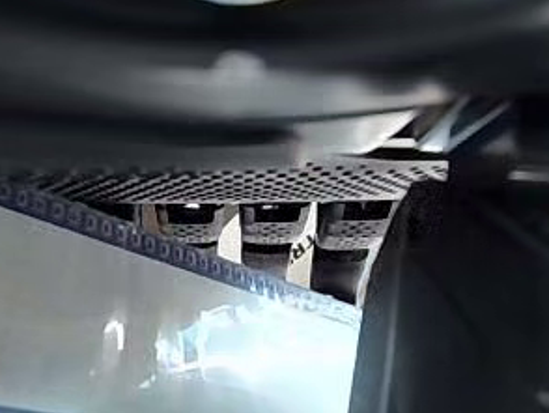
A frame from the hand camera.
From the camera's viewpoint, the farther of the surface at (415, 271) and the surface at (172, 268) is the surface at (172, 268).
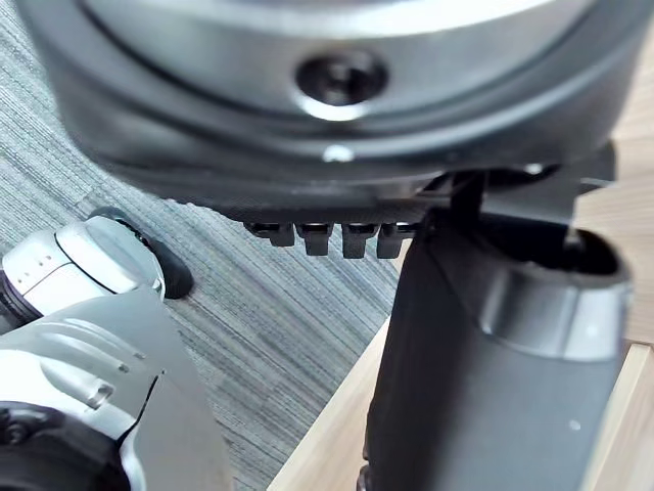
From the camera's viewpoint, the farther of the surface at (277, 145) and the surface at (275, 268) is the surface at (275, 268).
